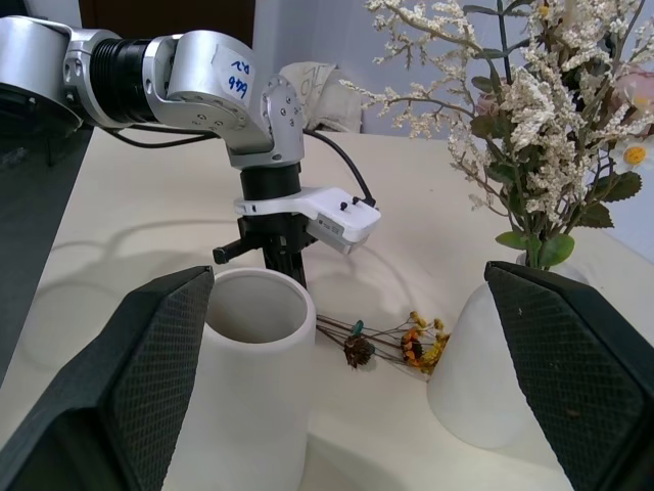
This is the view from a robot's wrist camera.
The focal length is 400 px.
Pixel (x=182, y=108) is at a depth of 10.3 in.
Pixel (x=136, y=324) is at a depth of 2.6 in.
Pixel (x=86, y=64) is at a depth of 10.4 in.
